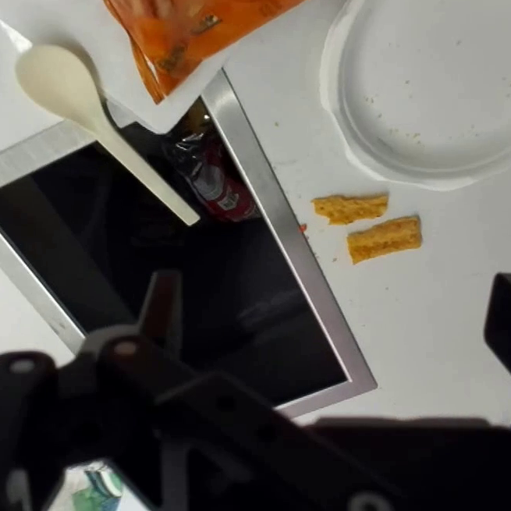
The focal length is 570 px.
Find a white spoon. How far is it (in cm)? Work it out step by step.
Position in the image: (55, 80)
Opposite edges: (28, 51), (197, 220)
Apparent span = sqrt((197 - 28)**2 + (220 - 51)**2) = 239 px
Physical span ~ 13.9 cm
Distance = focal length * physical span / apparent span = 570 * 13.9 / 239 = 33.2 cm
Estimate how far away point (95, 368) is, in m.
0.113
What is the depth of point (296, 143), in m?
0.341
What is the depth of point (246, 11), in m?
0.274
